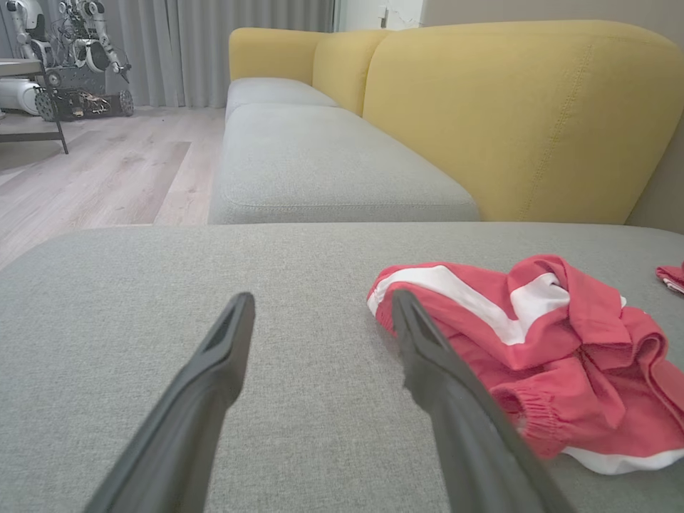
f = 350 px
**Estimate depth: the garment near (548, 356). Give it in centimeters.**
It's 25.3 centimeters away.

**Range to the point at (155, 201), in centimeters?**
Roughly 140.7 centimeters.

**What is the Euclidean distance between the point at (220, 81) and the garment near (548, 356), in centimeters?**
My estimate is 388.0 centimeters.

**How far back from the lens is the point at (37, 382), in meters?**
The camera is 0.227 meters from the point at (37, 382).

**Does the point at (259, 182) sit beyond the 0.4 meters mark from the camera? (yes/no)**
Yes

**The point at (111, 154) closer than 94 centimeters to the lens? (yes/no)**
No

